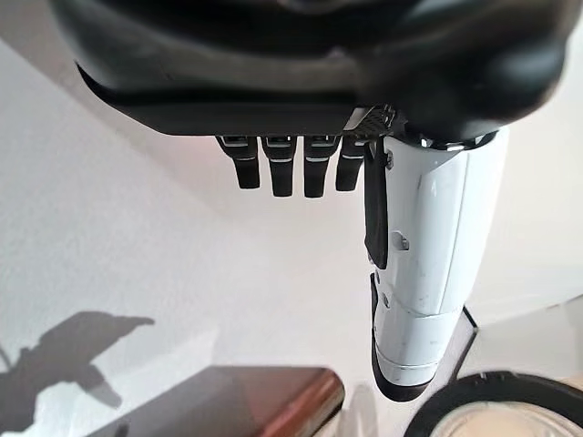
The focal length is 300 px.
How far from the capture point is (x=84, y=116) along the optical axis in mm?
706

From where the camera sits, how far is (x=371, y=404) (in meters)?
0.883

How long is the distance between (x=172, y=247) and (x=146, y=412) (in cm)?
33.0

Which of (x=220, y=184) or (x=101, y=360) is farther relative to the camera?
(x=220, y=184)

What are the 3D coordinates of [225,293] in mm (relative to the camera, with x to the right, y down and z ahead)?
(-186, 199, 736)

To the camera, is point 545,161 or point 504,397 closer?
point 504,397

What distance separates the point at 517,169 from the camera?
128.7 centimetres

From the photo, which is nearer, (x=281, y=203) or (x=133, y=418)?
(x=133, y=418)

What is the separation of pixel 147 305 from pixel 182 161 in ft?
1.331

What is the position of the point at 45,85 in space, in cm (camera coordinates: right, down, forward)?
(-59.0, -29.9, 67.6)

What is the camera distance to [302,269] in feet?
3.112

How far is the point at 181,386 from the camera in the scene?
0.584 meters

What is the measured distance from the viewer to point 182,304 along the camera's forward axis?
656 mm

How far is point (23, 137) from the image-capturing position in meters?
0.598

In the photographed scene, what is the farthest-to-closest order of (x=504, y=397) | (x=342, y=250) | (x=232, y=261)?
1. (x=342, y=250)
2. (x=232, y=261)
3. (x=504, y=397)

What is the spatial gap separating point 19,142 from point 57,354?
42.6cm

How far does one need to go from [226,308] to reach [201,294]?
0.071 meters

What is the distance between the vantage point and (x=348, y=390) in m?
0.853

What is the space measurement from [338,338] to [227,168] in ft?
2.093

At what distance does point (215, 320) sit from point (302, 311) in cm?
27.8

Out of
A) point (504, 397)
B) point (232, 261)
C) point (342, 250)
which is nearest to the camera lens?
point (504, 397)

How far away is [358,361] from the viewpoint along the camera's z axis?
36.60 inches

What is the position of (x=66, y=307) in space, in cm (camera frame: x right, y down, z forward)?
(-41.6, 16.6, 52.2)
